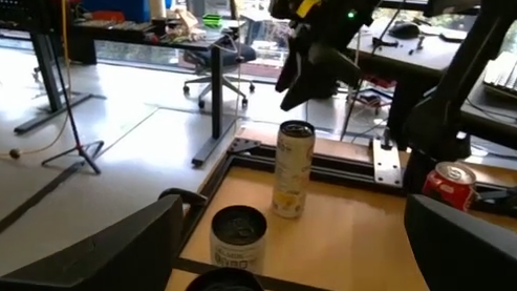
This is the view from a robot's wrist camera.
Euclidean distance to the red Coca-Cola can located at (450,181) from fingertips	17.6in
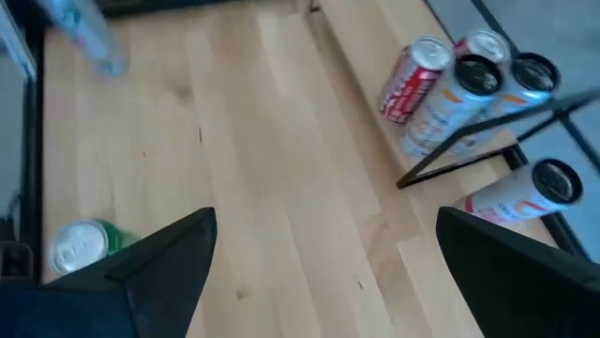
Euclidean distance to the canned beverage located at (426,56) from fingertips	13.1in
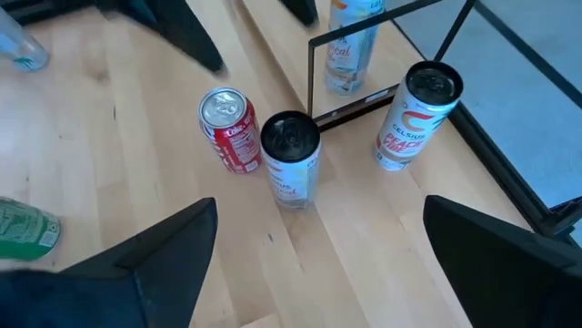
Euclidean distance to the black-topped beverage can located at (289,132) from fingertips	6.5in
